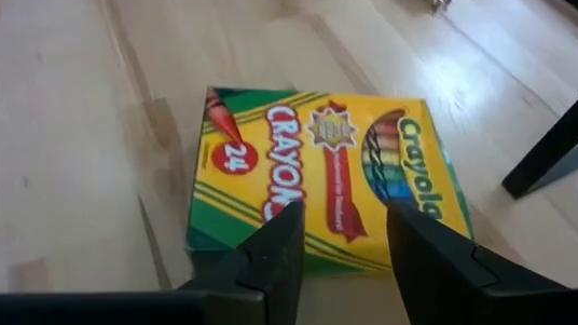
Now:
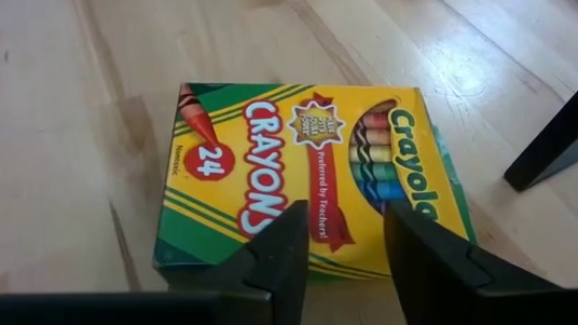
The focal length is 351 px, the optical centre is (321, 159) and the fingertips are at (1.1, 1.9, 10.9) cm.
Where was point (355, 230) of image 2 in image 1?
[367, 224]
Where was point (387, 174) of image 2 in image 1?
[396, 176]
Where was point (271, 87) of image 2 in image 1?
[289, 94]
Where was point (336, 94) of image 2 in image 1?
[349, 102]
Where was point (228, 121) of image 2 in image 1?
[251, 122]
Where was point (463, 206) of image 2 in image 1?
[464, 209]
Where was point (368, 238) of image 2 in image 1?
[379, 232]
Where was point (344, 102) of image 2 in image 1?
[357, 109]
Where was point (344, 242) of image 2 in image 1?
[358, 234]
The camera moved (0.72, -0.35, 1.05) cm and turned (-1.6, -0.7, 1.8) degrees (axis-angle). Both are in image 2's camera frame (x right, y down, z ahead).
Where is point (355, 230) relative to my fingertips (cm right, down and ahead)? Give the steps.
In image 1: (367, 224)
Lens distortion: small
Corrected for the turn = (367, 224) rotated by (1.6, 0.7, -1.8) degrees = (373, 212)
Shift in x = 373 − 355 = 18 px
Pixels from centre = 373 − 321 = 52 px
Depth = (focal length × move right − pixels from centre × move ahead) / shift = (351 × 0.72 − 52 × 1.05) / 18 = (252.72 − 54.6) / 18 = 198.12 / 18 = 11.0 cm
Right of the camera = (x − centre x) × depth / focal length = (355 − 321) × 11.0 / 351 = 1.1 cm
Down from the camera = (y − centre y) × depth / focal length = (230 − 159) × 11.0 / 351 = 2.2 cm
From the fingertips = (right, down, depth) − fingertips = (1.1, 2.2, 11.0) − (1.1, 1.9, 10.9) = (0.0, 0.3, 0.1) cm
Would closing now pinch that exact spot? yes
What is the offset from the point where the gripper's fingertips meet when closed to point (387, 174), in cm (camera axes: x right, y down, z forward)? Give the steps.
In image 1: (396, 176)
Lens distortion: small
Corrected for the turn = (396, 176) rotated by (1.6, 0.7, -1.8) degrees = (401, 164)
Shift in x = 401 − 387 = 14 px
Pixels from centre = 401 − 321 = 80 px
Depth = (focal length × move right − pixels from centre × move ahead) / shift = (351 × 0.72 − 80 × 1.05) / 14 = (252.72 − 84) / 14 = 168.72 / 14 = 12.1 cm
Right of the camera = (x − centre x) × depth / focal length = (387 − 321) × 12.1 / 351 = 2.3 cm
Down from the camera = (y − centre y) × depth / focal length = (174 − 159) × 12.1 / 351 = 0.5 cm
From the fingertips = (right, down, depth) − fingertips = (2.3, 0.5, 12.1) − (1.1, 1.9, 10.9) = (1.2, -1.4, 1.2) cm
Would closing now pinch that exact spot? no
